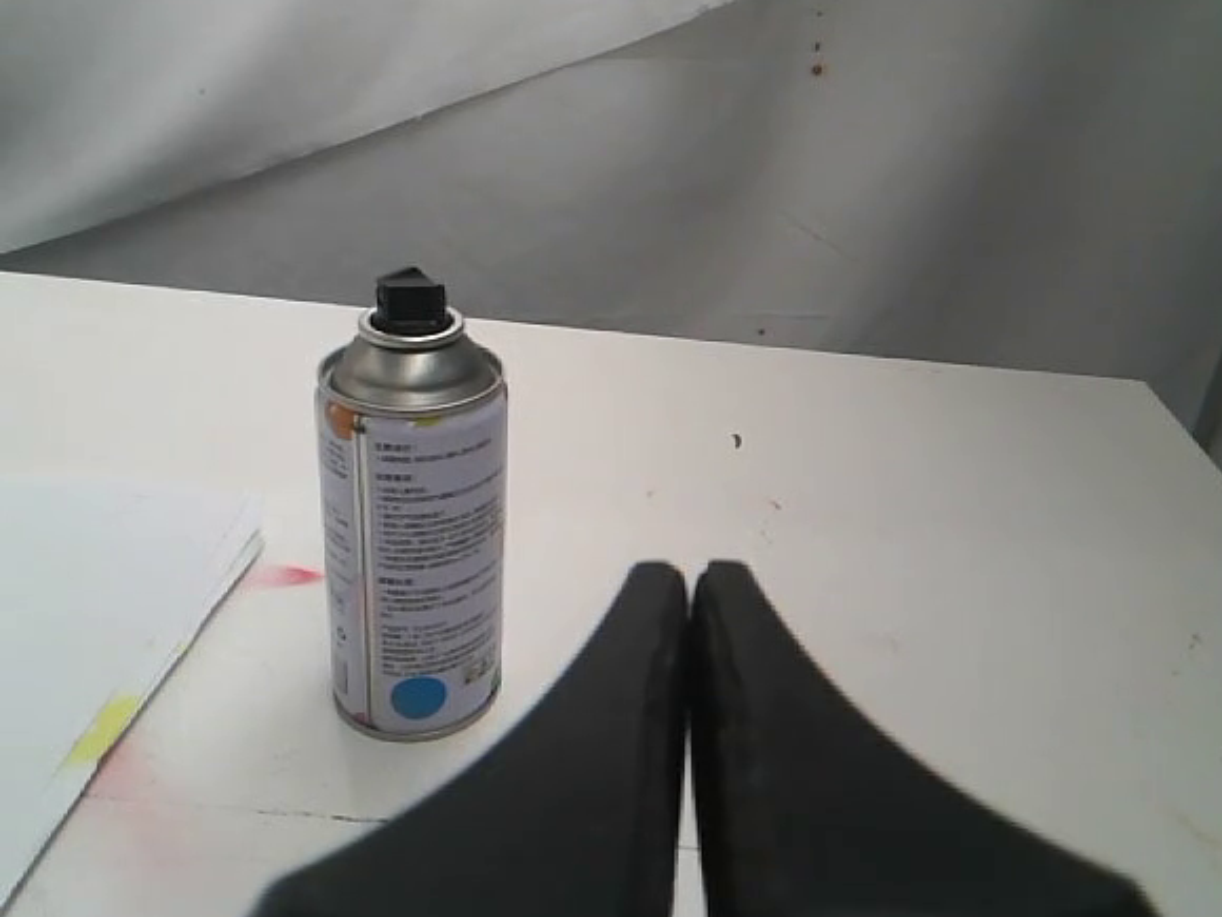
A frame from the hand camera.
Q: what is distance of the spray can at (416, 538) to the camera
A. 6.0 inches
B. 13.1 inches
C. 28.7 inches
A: B.
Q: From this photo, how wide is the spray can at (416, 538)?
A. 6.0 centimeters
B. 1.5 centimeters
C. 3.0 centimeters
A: A.
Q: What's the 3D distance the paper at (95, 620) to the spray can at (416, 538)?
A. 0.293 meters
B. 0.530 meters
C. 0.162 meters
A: C.
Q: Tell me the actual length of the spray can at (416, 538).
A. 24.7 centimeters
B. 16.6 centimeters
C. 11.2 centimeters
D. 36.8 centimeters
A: B.
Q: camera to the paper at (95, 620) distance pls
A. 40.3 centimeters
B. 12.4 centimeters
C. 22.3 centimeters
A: A.
